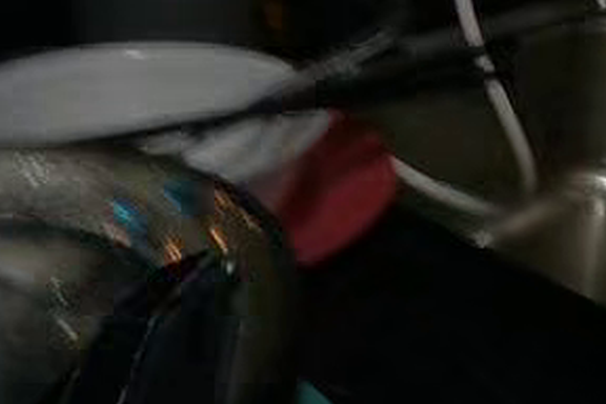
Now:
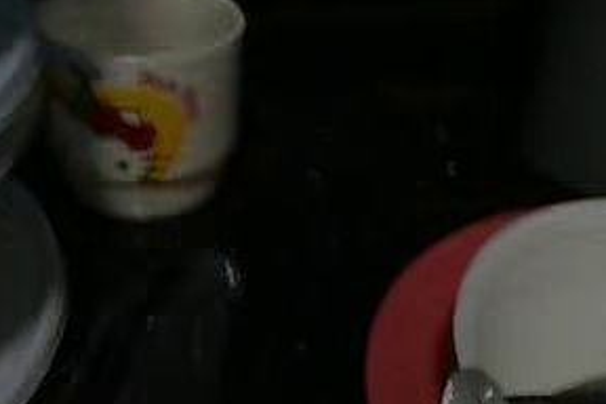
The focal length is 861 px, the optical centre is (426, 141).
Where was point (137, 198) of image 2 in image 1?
out of view
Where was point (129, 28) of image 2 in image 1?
out of view
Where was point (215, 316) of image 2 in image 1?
on the gripper
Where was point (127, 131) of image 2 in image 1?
out of view
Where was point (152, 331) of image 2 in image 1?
on the gripper
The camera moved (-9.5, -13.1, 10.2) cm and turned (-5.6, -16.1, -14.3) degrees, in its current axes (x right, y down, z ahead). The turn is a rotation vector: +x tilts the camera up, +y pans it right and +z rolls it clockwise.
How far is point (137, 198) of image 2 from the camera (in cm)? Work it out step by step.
Same point in image 1: out of view, so can't triangulate
Estimated depth ≈ 36.8 cm
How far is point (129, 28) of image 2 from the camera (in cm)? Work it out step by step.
Same point in image 1: out of view, so can't triangulate
Estimated depth ≈ 38.7 cm
